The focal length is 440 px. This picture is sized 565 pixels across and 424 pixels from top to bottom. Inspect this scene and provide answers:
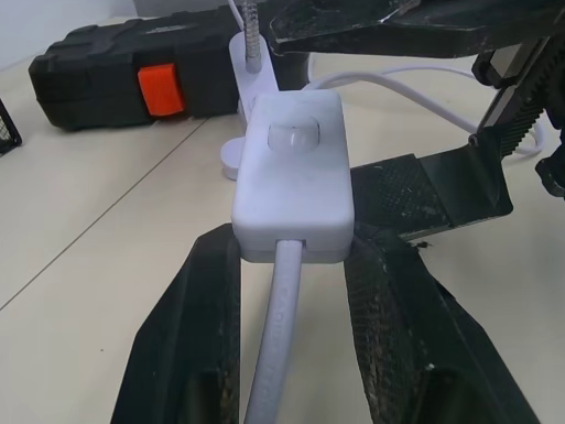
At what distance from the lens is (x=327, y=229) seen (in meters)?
0.086

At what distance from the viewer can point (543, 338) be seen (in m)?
0.175

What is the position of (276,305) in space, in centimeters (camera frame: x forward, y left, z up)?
(8.4, 0.1, -1.8)

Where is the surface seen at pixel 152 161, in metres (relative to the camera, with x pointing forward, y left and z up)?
(0.318, 0.097, 0.038)

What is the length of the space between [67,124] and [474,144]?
1.056 ft

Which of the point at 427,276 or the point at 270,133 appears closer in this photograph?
the point at 427,276

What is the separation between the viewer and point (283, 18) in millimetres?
87

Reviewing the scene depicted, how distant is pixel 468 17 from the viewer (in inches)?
2.64

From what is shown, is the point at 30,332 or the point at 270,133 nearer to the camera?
the point at 270,133

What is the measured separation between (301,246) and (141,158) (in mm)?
263

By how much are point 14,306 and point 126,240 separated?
0.067 metres

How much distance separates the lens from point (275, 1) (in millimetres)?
335

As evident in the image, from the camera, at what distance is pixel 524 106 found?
0.135m

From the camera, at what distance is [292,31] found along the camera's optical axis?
3.29 inches

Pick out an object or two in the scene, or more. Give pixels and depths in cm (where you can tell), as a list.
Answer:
- switch (293, 180): 9.3 cm
- cord (271, 371)

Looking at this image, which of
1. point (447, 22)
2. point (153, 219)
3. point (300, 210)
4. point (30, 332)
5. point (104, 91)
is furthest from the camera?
point (104, 91)

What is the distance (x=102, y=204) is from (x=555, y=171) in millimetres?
251

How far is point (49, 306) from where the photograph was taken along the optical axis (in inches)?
8.59
